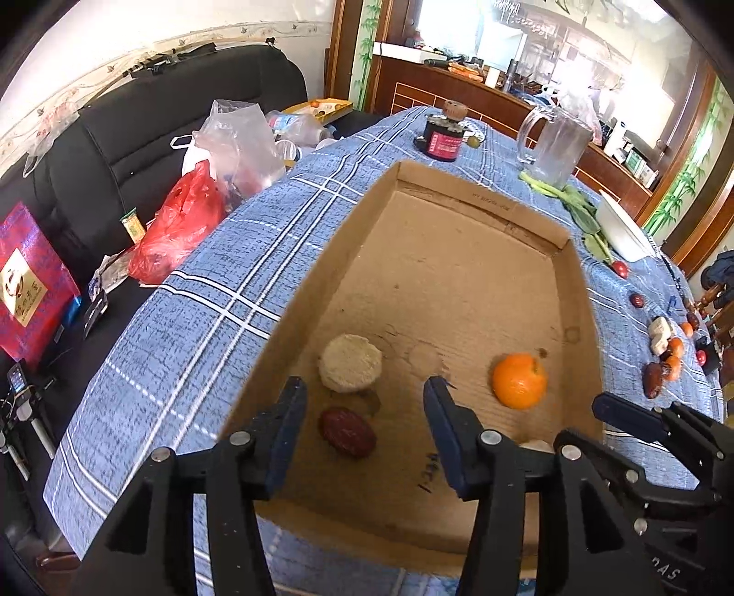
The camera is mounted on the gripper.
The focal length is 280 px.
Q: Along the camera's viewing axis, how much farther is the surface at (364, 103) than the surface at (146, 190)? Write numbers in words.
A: four hundred fifty-five millimetres
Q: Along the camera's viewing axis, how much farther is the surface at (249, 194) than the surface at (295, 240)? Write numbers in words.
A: three hundred seventy millimetres
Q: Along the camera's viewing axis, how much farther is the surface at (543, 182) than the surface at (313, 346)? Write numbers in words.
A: one hundred ninety-seven millimetres
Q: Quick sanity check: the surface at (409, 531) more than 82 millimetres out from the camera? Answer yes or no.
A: yes
